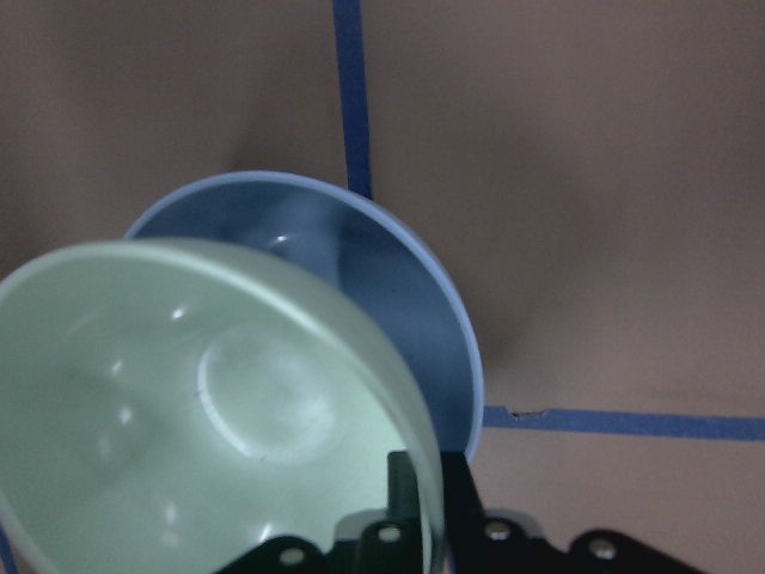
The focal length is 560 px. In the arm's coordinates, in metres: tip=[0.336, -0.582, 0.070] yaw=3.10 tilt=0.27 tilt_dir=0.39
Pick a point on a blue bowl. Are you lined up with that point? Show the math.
Blue bowl: at (402, 281)
Going straight down, the gripper lands at: (456, 385)
Gap right in the image: about -0.020 m
Gap up in the image: about 0.045 m
Image right, in the arm's axes = (cos(yaw), sin(yaw)) = (cos(3.10), sin(3.10)) = (-0.999, 0.042)
Image up, in the arm's axes = (-sin(yaw), cos(yaw)) = (-0.042, -0.999)
Move = gap right * image right + gap up * image up = -0.020 * (-0.999, 0.042) + 0.045 * (-0.042, -0.999) = (0.018, -0.046) m
Goal = tip + move = (0.336, -0.582) + (0.018, -0.046) = (0.354, -0.628) m
Distance to move = sqrt(0.018^2 + (-0.046)^2) = 0.049 m
Lined up (within 0.02 m)? 0.049 >= 0.02, so no
